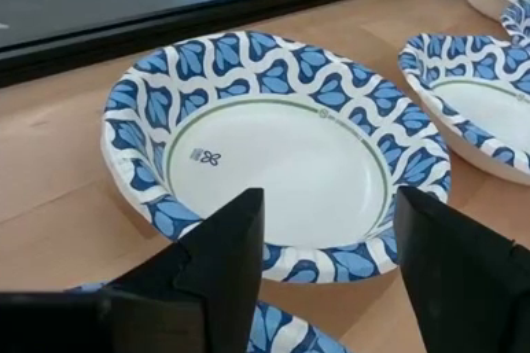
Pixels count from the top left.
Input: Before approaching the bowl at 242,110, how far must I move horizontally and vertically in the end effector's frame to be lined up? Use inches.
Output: Left 1.7 inches; down 1.3 inches.
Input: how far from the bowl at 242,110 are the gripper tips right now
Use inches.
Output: 7.8 inches.
